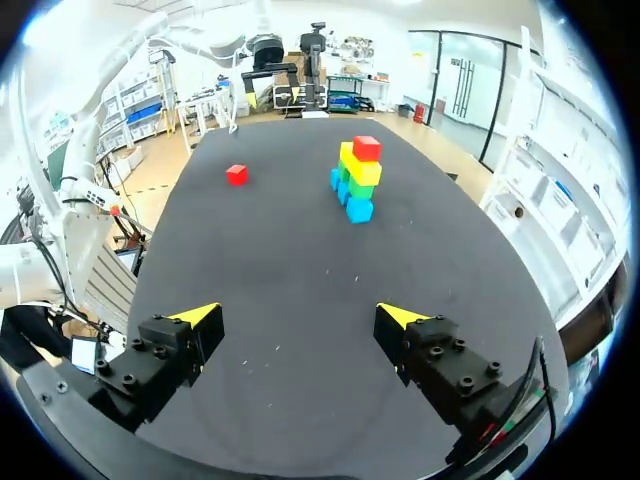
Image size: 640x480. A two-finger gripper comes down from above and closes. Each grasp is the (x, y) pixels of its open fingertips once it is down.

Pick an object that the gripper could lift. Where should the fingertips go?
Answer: [[225, 180], [251, 175]]

